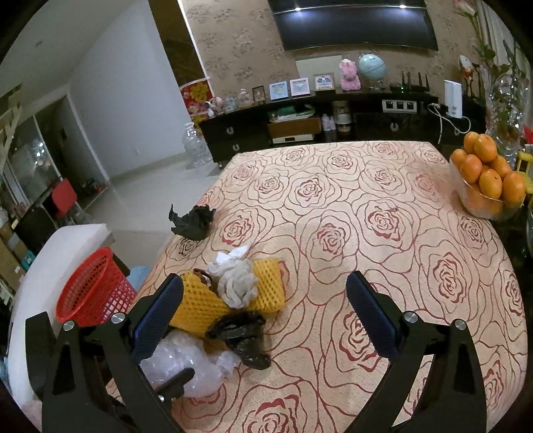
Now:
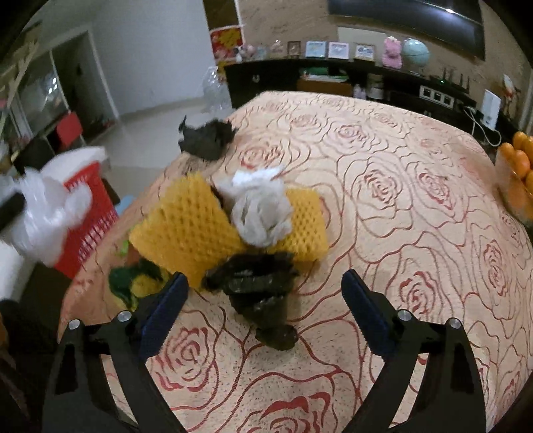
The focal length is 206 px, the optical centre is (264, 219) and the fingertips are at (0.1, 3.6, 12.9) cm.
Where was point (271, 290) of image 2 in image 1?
[244, 335]
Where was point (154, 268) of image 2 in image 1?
[173, 329]
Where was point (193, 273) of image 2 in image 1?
[199, 330]
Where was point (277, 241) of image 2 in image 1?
[250, 302]
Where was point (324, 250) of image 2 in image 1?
[281, 304]
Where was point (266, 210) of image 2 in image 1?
[237, 285]
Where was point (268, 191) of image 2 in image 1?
[238, 271]
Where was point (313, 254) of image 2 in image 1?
[275, 308]
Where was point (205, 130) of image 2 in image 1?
[189, 219]
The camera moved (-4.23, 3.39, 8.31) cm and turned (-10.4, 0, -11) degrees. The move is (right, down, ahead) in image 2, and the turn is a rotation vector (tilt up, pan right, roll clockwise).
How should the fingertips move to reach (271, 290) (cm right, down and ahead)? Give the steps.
Match in image 1: (244, 335)
Lens distortion: too large to triangulate
Depth ≈ 12.0 cm
Right of the camera ≈ 0.4 cm
Down from the camera ≈ 4.3 cm
Offset = (right, down, depth) − fingertips = (0.4, 4.3, 12.0) − (0.1, 3.6, 12.9) = (0.3, 0.7, -0.9) cm
Between the fingers? yes
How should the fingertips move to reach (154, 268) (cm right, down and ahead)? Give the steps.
Match in image 1: (173, 329)
Lens distortion: too large to triangulate
Depth ≈ 15.2 cm
Right of the camera ≈ -9.3 cm
Down from the camera ≈ 4.1 cm
Offset = (right, down, depth) − fingertips = (-9.3, 4.1, 15.2) − (0.1, 3.6, 12.9) = (-9.4, 0.5, 2.3) cm
Between the fingers? no
